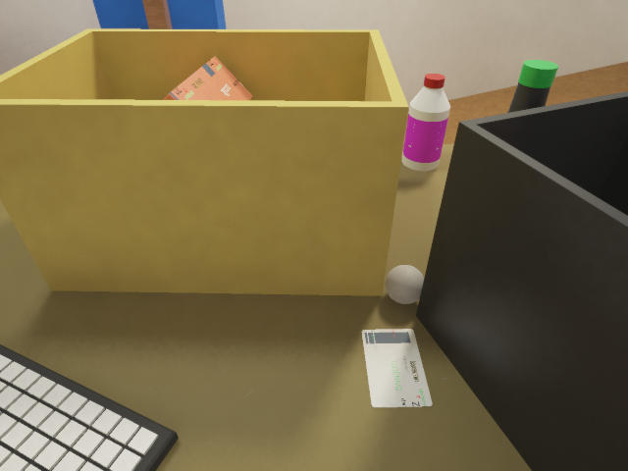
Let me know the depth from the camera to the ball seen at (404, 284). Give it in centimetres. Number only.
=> 44.0
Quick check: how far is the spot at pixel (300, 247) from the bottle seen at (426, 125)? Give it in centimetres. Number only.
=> 33.7
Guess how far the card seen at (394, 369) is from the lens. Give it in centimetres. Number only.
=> 40.1
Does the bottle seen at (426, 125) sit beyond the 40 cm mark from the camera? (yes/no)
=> Yes
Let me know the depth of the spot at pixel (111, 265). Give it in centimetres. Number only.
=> 45.7
